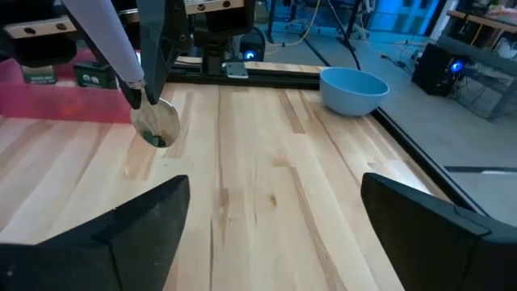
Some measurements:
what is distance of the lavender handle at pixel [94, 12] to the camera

About 109 mm.

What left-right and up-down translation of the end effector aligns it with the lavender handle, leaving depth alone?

Left: 78 mm; up: 69 mm.

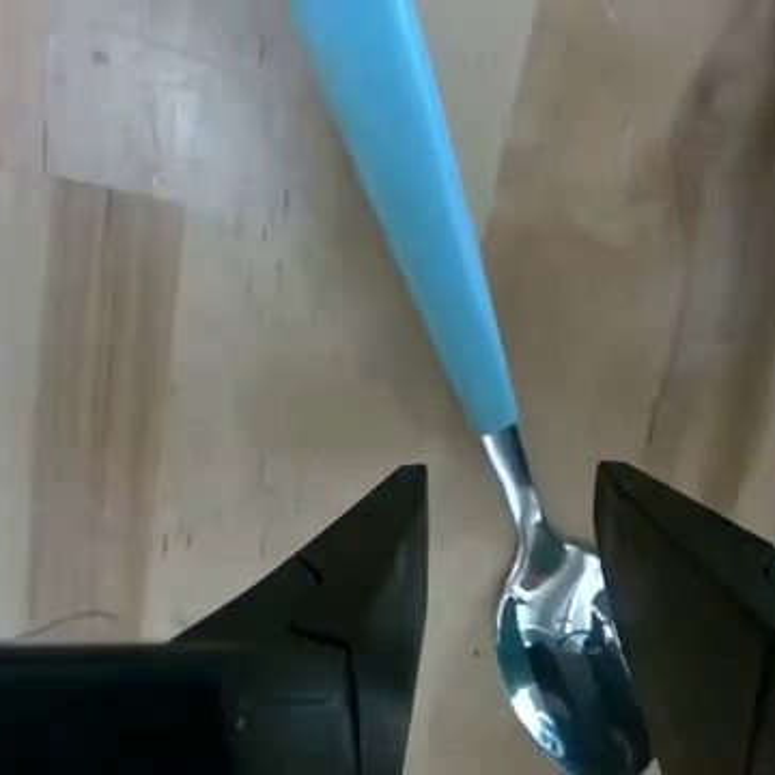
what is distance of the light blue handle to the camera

About 92 mm.

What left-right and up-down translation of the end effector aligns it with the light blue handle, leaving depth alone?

Left: 23 mm; up: 67 mm.

